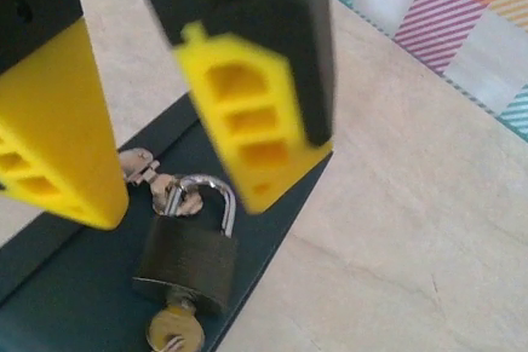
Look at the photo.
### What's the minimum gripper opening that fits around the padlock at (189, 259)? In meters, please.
0.029

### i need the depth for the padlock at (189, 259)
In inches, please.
6.0

